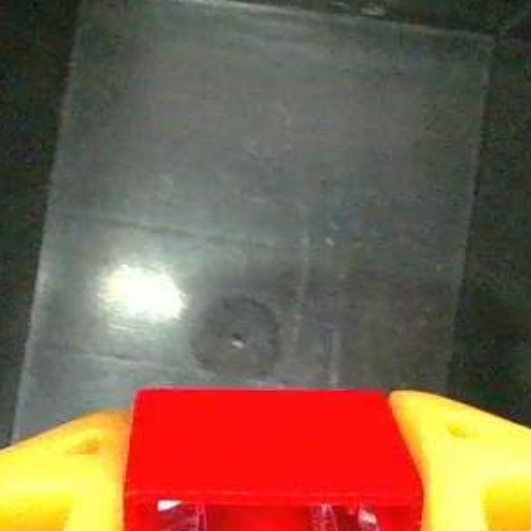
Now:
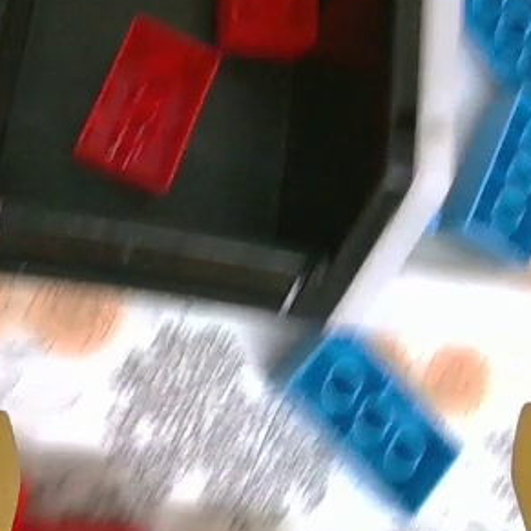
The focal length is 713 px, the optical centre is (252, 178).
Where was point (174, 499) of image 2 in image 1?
out of view
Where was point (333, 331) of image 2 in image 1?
out of view
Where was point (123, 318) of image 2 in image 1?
out of view
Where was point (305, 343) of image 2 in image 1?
out of view
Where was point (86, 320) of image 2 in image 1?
out of view
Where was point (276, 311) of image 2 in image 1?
out of view
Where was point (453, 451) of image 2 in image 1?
out of view
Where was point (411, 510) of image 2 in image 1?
out of view
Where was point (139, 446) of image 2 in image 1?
out of view
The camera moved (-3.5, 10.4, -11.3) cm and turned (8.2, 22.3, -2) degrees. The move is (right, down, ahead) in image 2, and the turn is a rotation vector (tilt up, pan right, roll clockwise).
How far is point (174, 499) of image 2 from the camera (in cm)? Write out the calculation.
In image 1: out of view, so can't triangulate
Estimated depth ≈ 23.3 cm
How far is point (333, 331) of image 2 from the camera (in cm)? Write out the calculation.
In image 1: out of view, so can't triangulate
Estimated depth ≈ 23.6 cm
